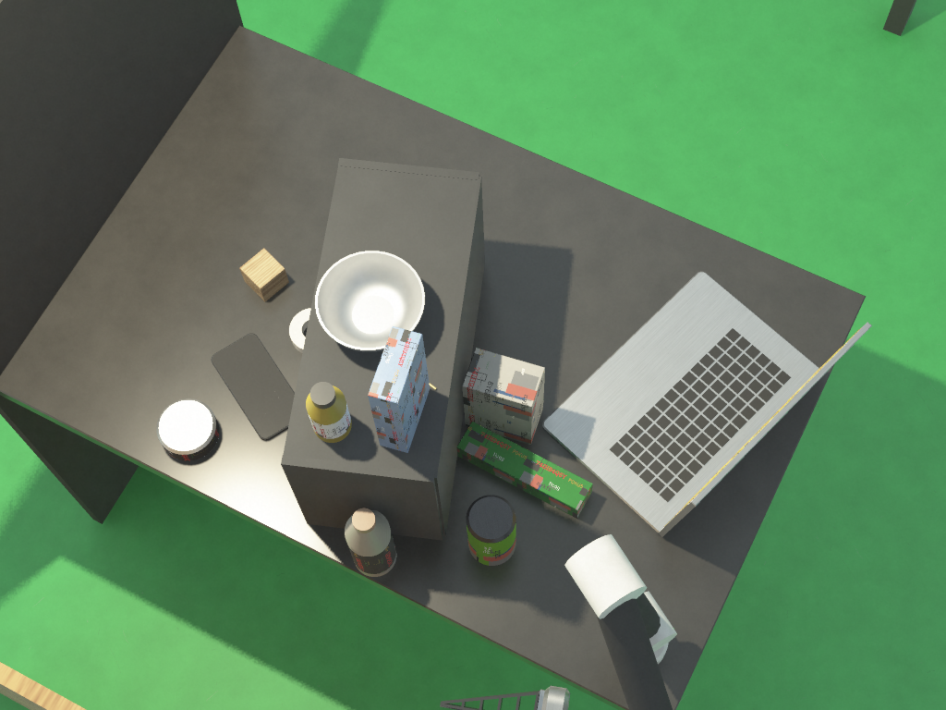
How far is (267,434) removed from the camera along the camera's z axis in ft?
7.083

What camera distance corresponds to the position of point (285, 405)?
2.175m

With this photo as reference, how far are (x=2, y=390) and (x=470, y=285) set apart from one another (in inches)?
28.26

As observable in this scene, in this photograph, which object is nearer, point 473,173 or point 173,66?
point 473,173

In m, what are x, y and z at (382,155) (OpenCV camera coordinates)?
(-0.141, -0.310, 2.343)

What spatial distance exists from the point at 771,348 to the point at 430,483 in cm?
60.4

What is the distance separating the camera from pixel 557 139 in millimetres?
3121

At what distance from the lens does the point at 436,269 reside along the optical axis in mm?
1977

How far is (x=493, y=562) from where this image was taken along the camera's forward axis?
2.063 metres

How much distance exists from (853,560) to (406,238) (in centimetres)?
121.3

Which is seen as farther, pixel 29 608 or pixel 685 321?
pixel 29 608

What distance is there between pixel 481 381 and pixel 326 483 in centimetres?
25.8

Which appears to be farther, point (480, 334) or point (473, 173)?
point (480, 334)

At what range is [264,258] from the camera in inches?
87.61

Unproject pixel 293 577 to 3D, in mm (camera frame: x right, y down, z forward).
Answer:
(-330, 409, 2771)

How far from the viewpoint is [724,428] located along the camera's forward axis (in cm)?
214.0

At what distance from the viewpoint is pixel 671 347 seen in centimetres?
219.1

